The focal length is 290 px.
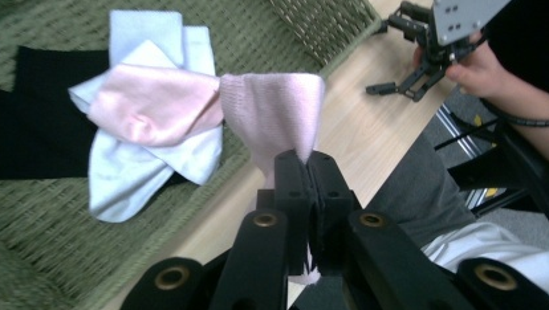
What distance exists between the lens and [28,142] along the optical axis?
0.25 metres

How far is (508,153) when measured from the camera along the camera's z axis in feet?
1.49

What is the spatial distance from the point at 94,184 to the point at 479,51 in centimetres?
46.0

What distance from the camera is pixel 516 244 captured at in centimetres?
45.8

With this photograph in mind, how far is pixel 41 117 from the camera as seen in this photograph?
9.52 inches

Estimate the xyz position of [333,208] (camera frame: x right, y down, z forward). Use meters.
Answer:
(0.016, 0.014, 0.078)

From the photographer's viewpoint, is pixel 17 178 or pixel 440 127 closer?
pixel 17 178

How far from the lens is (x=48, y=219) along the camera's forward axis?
0.26 metres

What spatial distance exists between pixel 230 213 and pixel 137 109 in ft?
0.47

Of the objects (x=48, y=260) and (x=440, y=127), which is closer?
(x=48, y=260)

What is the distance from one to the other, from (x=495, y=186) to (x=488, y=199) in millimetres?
1038

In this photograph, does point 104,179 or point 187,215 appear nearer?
point 187,215

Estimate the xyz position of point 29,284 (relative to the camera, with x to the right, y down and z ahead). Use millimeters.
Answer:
(-188, 100, 220)

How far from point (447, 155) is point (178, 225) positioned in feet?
5.32

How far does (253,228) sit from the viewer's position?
67 mm

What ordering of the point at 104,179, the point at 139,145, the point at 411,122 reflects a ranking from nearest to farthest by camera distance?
the point at 104,179 < the point at 139,145 < the point at 411,122

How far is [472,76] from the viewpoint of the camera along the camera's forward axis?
36.5 cm

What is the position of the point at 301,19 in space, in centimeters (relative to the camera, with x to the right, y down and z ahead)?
(3.3, -16.6, 35.2)

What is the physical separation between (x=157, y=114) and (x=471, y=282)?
262 millimetres

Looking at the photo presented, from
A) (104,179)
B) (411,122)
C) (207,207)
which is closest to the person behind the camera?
(104,179)

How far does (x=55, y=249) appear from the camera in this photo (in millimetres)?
255

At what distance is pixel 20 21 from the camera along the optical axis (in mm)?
268

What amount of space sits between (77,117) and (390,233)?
0.943 feet
